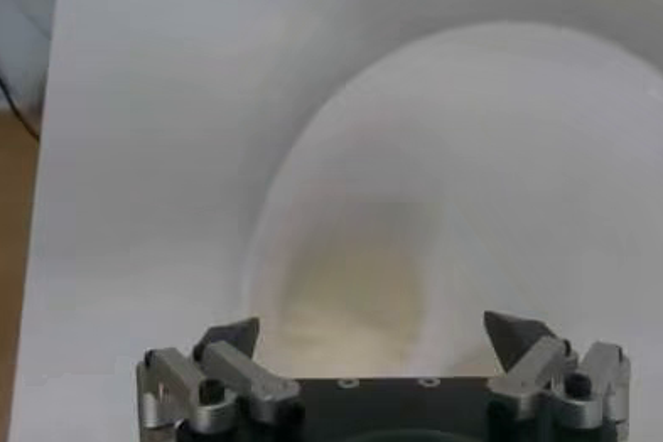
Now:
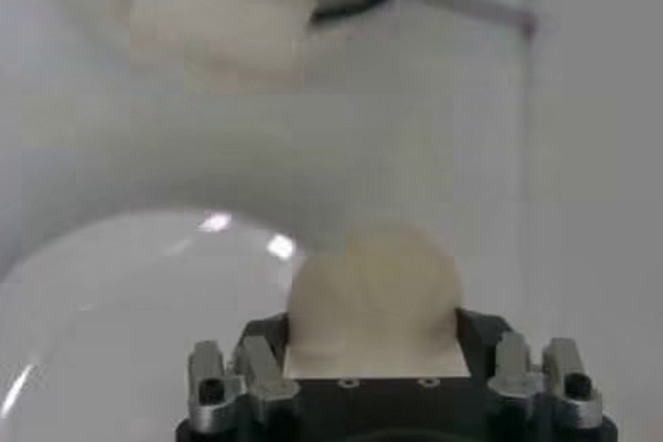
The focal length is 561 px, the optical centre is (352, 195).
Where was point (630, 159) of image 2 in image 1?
out of view
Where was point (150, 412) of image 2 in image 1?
[509, 265]
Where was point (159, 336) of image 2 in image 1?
[521, 174]
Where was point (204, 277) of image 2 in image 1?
[577, 102]
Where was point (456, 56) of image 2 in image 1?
out of view
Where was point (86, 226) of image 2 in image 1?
[440, 29]
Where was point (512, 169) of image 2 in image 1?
out of view
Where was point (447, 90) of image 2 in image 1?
out of view
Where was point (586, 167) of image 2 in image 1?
out of view
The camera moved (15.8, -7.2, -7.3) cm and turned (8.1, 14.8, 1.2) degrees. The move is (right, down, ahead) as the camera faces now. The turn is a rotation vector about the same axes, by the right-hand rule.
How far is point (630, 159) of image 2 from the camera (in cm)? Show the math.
Match in image 1: out of view, so can't triangulate
Depth ≈ 62.7 cm
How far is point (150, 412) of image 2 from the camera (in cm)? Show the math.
Match in image 1: (509, 265)
Lens distortion: small
Without the rotation = (509, 265) rotated by (-8.1, -14.8, -1.2) degrees = (364, 342)
Disparity in x = 364 - 150 = 214 px
Pixels from centre = 364 - 352 = 12 px
Depth = (focal length × move right - pixels from centre × move ahead) / disparity = (561 × 15.8 - 12 × (-7.3)) / 214 = (8863.8 - (-87.6)) / 214 = 8951.4 / 214 = 41.8 cm
